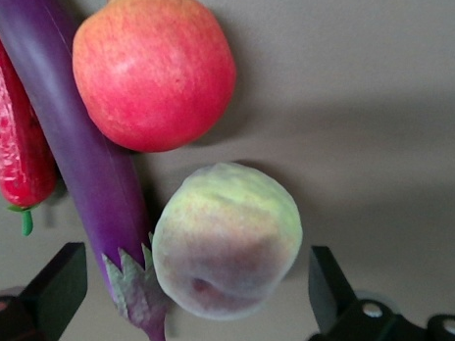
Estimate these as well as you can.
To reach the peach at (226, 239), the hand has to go right.
